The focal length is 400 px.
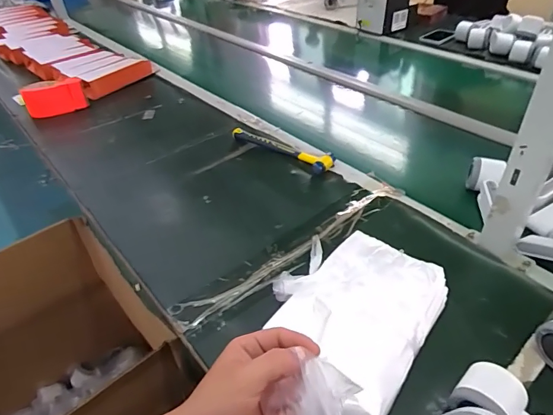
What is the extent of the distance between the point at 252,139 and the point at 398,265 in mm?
457

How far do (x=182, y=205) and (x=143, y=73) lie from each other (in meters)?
0.617

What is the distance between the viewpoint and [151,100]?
3.561 feet

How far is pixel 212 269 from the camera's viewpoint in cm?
61.0

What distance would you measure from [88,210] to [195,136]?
0.958 ft

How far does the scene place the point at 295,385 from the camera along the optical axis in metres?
0.332

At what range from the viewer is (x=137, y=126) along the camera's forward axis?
0.976m

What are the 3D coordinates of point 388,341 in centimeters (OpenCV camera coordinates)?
(12.8, 15.3, 46.0)

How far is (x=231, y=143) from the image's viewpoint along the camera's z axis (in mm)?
886

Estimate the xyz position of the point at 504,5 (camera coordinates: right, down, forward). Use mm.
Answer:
(875, -777, 1553)

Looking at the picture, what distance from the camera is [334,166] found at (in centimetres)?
79.9

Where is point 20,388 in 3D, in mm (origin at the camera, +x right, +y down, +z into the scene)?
(-642, 454, 1012)

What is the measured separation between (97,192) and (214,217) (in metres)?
0.249

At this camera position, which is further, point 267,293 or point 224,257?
point 224,257

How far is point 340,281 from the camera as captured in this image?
0.501 meters

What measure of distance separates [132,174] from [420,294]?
0.593 metres

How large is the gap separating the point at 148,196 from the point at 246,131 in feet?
0.875

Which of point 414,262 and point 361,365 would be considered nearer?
point 361,365

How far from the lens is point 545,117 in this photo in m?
0.459

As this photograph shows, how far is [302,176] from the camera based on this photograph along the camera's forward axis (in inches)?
30.57

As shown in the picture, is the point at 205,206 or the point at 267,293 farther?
the point at 205,206

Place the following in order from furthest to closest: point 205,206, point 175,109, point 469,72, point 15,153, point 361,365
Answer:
point 15,153, point 469,72, point 175,109, point 205,206, point 361,365

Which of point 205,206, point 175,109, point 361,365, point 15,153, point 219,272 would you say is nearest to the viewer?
point 361,365
